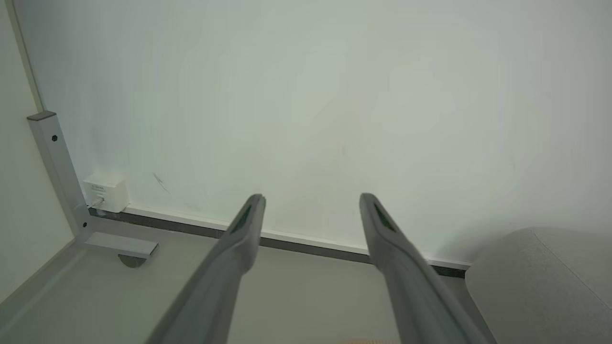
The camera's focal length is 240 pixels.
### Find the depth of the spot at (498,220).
~64.5 centimeters

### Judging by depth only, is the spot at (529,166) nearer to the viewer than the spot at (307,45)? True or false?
false

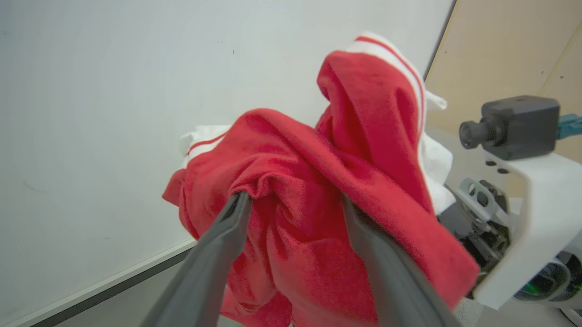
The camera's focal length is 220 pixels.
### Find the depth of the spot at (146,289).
~58.4 centimeters

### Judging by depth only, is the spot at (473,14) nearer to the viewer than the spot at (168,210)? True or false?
false

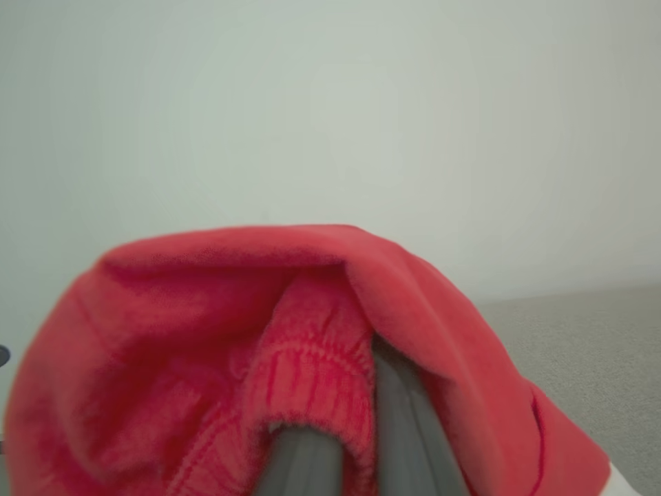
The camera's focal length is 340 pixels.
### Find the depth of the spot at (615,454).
~22.6 centimeters

